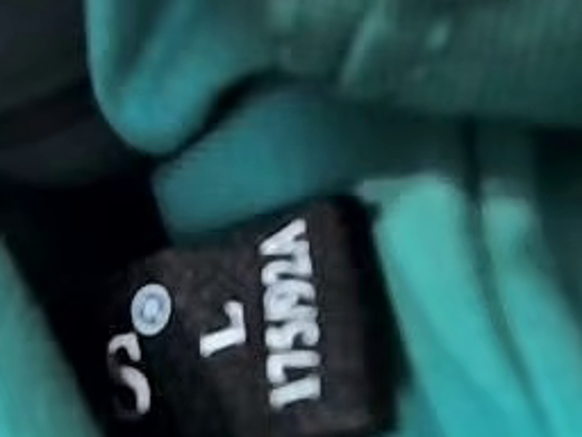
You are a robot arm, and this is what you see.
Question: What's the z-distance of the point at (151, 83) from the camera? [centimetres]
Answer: 6.9 centimetres

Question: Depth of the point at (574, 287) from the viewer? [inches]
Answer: 3.1 inches

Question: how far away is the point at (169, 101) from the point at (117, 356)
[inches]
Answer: 1.1 inches

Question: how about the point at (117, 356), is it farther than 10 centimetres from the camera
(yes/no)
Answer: no

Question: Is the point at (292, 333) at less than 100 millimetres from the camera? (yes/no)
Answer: yes

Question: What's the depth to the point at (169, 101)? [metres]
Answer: 0.070 metres

